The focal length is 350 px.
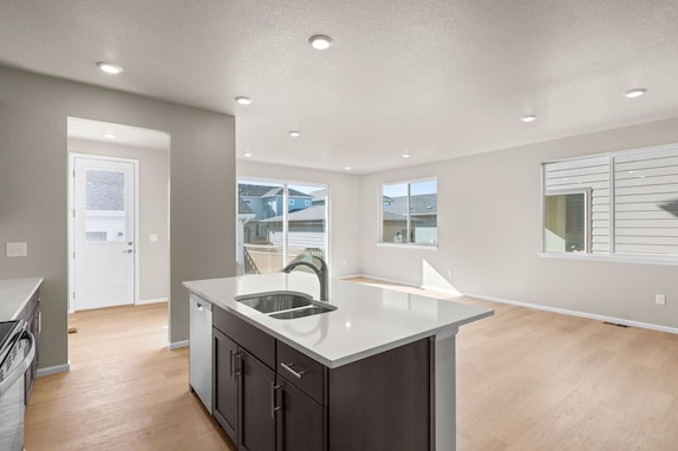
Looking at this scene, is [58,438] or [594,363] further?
[594,363]

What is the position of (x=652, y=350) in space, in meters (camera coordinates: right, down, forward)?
(3.21, 1.28, 3.53)

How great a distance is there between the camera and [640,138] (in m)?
4.31

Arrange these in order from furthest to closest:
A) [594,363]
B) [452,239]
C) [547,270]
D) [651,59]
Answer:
[452,239] → [547,270] → [594,363] → [651,59]

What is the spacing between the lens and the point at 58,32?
2338 mm

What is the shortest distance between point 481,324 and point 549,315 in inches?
47.8

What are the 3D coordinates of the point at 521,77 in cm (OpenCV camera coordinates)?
(155, -125, 300)

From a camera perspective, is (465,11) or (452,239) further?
(452,239)

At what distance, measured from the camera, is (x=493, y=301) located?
5.80m

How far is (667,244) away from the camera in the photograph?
416cm

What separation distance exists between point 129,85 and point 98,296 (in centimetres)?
362

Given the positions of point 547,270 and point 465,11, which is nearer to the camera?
point 465,11

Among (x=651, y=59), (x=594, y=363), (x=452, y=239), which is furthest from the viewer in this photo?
(x=452, y=239)

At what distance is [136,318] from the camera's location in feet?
15.8

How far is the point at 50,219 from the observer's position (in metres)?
3.01

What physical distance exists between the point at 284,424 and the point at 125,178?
532 centimetres

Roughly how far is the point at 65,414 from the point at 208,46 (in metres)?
2.71

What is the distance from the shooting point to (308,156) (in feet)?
21.1

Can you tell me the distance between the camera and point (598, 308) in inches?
183

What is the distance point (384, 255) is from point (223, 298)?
6132 mm

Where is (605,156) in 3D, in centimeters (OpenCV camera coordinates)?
(353, -91, 464)

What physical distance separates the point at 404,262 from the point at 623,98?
4705 millimetres

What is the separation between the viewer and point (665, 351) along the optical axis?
3492 mm
